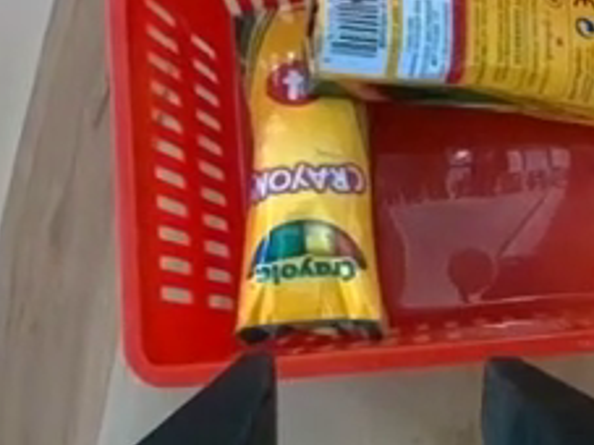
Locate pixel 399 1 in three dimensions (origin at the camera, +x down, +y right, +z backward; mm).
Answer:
(-52, 24, -201)

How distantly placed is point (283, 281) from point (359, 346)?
2.4 cm

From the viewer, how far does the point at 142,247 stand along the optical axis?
0.184 m

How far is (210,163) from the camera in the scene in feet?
0.743

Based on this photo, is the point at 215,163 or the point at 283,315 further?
the point at 215,163

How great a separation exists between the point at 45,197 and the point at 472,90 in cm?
12.7

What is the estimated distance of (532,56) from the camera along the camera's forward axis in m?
0.202

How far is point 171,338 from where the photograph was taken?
7.47 inches

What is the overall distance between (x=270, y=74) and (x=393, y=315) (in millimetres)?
70

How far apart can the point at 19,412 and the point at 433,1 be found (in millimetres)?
158

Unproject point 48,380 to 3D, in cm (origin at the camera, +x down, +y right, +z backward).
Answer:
(4.5, -7.1, -24.0)

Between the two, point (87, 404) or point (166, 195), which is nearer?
point (166, 195)

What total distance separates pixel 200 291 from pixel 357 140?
5.3 centimetres

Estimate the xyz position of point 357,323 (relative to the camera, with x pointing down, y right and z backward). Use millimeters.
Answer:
(22, 13, -188)

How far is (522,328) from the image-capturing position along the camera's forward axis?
0.185 meters

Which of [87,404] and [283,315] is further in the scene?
[87,404]

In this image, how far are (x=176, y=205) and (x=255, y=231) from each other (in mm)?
21

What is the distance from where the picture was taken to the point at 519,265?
0.726 ft

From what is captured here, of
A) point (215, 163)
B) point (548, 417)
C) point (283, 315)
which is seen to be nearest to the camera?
point (548, 417)

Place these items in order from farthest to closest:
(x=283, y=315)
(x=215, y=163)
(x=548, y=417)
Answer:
(x=215, y=163), (x=283, y=315), (x=548, y=417)

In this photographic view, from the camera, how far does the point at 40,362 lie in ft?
0.790

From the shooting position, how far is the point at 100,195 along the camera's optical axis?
0.247 m

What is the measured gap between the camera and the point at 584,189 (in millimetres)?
222
